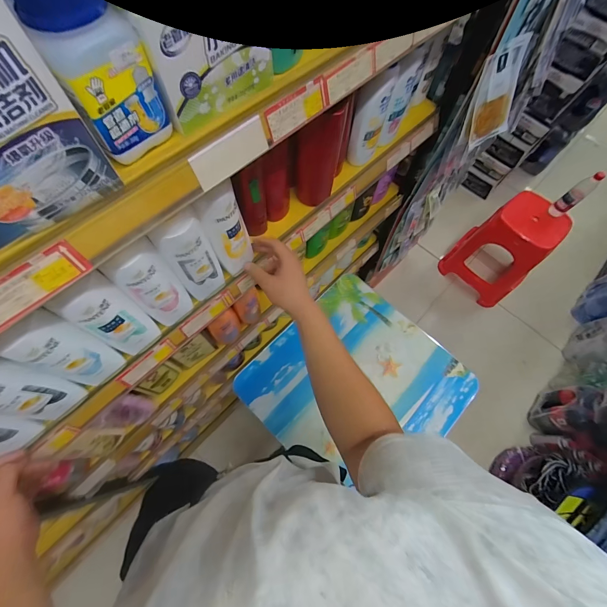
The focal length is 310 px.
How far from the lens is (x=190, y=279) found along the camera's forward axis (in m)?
0.467

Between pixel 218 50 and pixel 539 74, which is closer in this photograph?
pixel 218 50

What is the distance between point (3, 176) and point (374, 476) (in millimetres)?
418

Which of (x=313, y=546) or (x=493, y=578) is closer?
(x=493, y=578)

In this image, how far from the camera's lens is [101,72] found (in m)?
0.227

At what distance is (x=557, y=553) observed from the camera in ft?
0.580

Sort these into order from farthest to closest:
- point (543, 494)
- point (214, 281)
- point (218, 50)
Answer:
point (543, 494), point (214, 281), point (218, 50)

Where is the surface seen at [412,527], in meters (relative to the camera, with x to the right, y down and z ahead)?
(0.074, 0.153, 0.212)

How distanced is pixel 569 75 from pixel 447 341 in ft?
4.220

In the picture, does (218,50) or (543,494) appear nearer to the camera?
(218,50)

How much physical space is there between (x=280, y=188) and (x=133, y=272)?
0.951ft

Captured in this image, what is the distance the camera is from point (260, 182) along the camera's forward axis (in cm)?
49.3

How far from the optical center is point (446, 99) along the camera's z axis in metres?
0.738

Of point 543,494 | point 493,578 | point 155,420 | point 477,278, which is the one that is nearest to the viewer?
point 493,578

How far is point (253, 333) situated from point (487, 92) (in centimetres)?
75.7

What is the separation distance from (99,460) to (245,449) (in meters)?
0.911

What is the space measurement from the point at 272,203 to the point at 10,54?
40.2 cm

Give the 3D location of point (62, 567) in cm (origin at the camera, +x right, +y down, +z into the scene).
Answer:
(-82.3, 90.0, 106.3)

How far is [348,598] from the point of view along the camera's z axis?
0.583ft

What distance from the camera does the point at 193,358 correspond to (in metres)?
0.735

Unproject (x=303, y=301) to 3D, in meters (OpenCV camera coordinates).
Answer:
(0.000, -0.003, 0.482)

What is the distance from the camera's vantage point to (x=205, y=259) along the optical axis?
0.454 meters

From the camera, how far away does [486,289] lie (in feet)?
5.401
